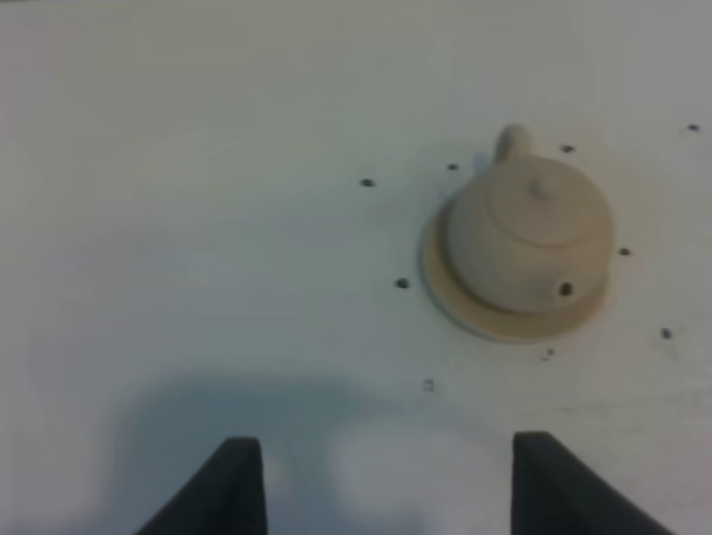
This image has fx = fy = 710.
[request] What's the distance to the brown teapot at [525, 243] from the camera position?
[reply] 35.2 centimeters
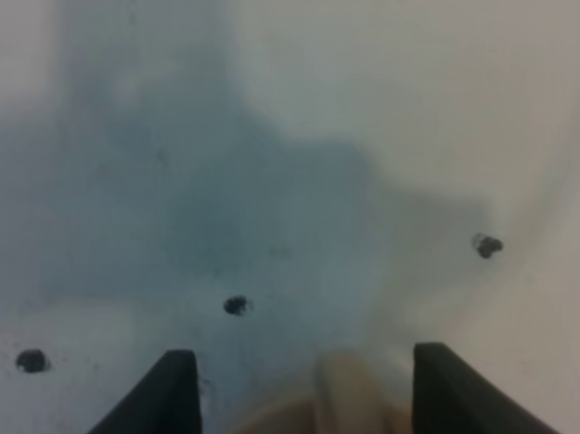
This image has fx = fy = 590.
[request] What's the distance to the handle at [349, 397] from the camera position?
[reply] 16.9 centimeters
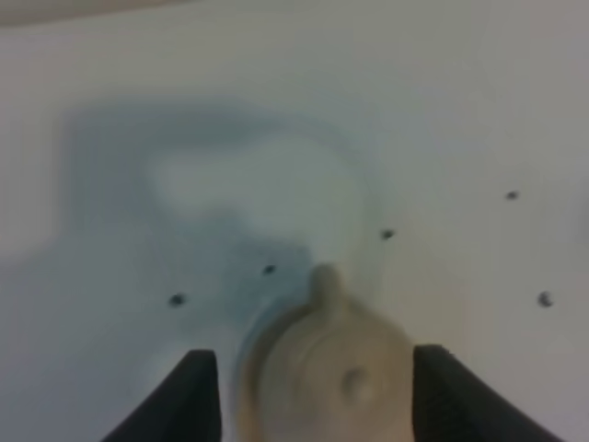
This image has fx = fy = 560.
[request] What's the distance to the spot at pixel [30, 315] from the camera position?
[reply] 30.7 centimeters
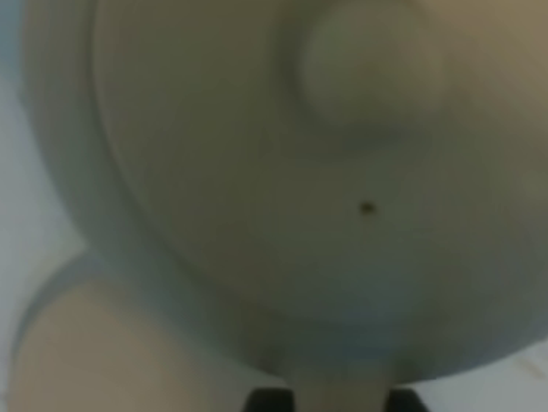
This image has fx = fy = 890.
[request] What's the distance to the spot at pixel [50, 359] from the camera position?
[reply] 24.8 centimeters
